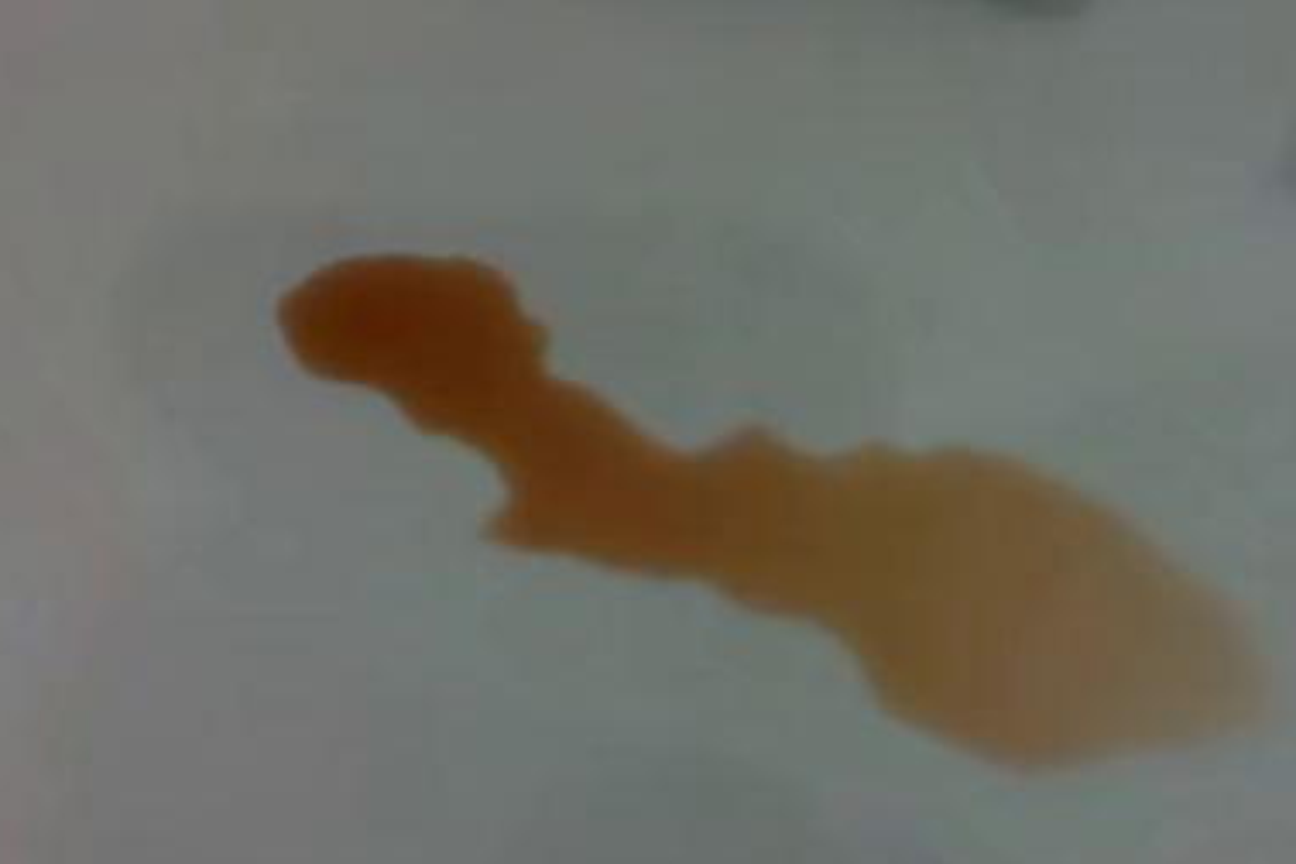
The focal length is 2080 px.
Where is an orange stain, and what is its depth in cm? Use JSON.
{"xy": [1006, 615], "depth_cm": 28.6}
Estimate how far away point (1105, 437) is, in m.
0.31
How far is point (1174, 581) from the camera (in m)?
0.29
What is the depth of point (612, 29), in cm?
33.9
